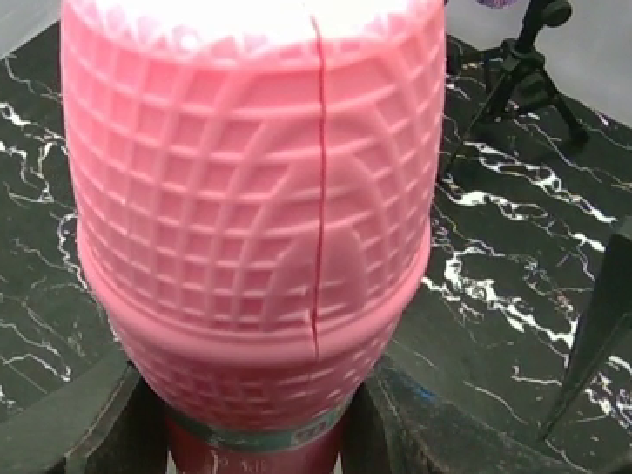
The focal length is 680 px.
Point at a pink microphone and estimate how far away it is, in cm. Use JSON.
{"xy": [251, 21], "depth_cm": 5.7}
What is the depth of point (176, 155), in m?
0.063
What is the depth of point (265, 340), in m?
0.076
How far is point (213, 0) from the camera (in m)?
0.058
